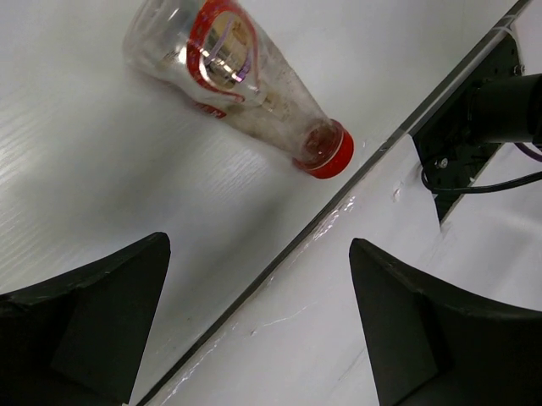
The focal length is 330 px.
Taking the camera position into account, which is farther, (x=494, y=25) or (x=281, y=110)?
(x=494, y=25)

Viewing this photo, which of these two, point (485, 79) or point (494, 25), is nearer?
point (485, 79)

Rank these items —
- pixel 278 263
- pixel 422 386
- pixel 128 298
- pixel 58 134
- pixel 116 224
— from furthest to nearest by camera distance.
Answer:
pixel 278 263 → pixel 116 224 → pixel 58 134 → pixel 128 298 → pixel 422 386

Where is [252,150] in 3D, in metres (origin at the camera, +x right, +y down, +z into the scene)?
(-0.012, -0.038, 0.228)

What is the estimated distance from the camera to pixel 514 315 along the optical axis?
0.199 ft

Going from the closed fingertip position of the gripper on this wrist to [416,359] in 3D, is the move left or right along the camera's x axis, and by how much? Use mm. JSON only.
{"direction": "right", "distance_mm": 42}

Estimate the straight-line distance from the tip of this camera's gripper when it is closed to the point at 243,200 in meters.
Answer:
0.084

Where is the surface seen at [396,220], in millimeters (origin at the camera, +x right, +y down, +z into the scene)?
(120, 14, 316)

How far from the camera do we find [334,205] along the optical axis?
27.4 centimetres

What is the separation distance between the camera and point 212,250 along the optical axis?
22.3cm

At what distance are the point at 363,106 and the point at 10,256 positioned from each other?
26.0 cm

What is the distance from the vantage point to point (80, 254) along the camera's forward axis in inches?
7.12

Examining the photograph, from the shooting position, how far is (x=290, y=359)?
0.892ft

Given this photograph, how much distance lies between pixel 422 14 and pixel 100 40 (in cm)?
27.4

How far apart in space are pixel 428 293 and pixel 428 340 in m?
0.012

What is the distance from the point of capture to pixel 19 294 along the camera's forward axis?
0.258ft

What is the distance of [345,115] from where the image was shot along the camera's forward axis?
0.878 feet

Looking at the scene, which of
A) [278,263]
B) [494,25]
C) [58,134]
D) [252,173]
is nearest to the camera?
[58,134]

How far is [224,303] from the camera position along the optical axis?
234mm

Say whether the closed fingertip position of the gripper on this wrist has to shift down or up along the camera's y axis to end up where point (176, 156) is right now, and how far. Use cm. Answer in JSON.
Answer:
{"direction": "up", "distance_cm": 4.6}

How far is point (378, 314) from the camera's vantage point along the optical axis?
10.9 cm

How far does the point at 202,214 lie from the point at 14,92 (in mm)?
114

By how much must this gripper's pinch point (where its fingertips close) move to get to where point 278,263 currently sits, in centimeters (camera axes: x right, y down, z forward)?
(1.2, 2.7, 10.5)

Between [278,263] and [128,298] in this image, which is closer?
[128,298]

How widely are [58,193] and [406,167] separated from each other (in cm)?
27.6

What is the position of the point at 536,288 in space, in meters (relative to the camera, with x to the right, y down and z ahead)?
(0.445, 0.137, 0.551)

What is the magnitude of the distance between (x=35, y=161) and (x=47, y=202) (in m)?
0.021
